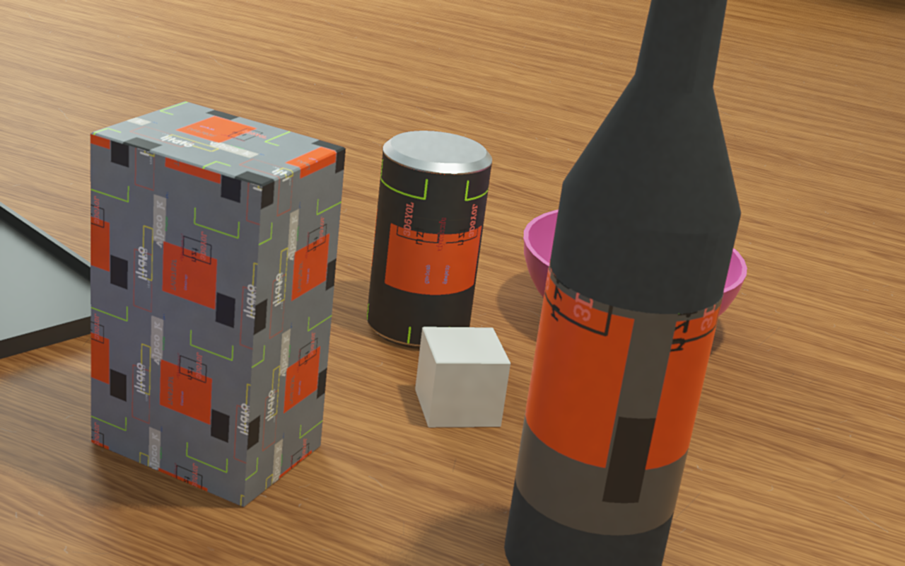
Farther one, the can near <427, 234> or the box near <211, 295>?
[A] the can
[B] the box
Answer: A
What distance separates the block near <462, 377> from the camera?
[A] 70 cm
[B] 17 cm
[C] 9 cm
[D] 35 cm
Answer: A
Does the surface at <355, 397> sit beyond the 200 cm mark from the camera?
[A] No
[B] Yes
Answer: A
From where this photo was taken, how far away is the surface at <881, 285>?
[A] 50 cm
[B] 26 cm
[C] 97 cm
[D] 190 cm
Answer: C
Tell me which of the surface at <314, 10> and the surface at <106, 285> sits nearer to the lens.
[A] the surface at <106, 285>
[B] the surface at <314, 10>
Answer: A
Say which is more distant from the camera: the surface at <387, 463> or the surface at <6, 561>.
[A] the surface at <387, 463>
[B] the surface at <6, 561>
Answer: A
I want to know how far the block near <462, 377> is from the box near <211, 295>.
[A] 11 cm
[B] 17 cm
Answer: B
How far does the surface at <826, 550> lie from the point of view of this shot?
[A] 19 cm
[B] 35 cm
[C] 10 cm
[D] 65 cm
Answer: D
